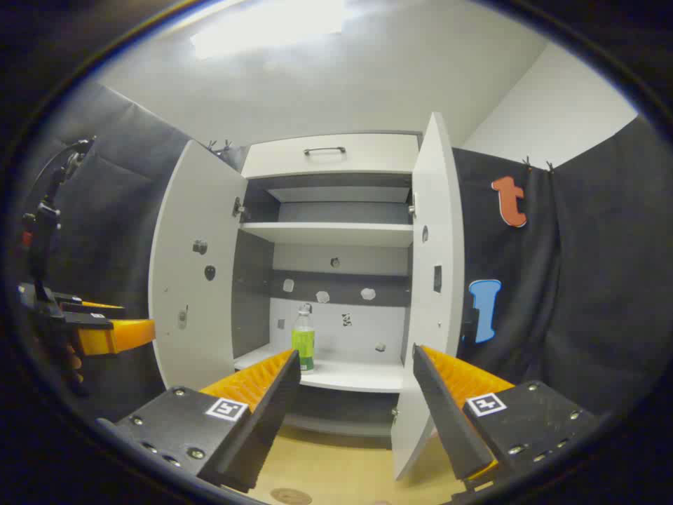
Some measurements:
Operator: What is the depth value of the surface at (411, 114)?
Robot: Maybe 177.0 cm.
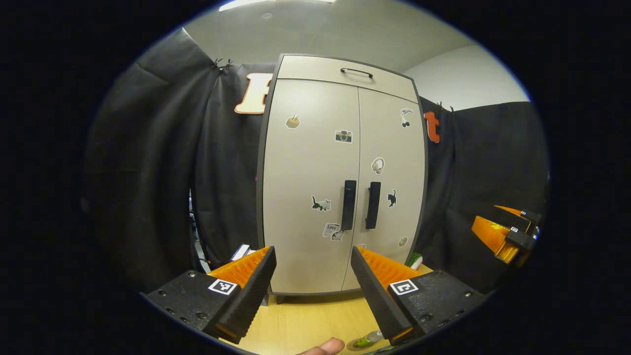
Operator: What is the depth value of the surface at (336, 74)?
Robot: Maybe 38.3 cm.
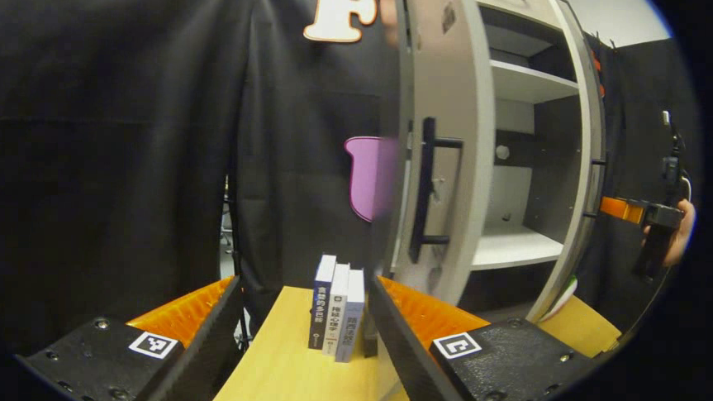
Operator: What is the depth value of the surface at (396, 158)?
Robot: Maybe 42.7 cm.
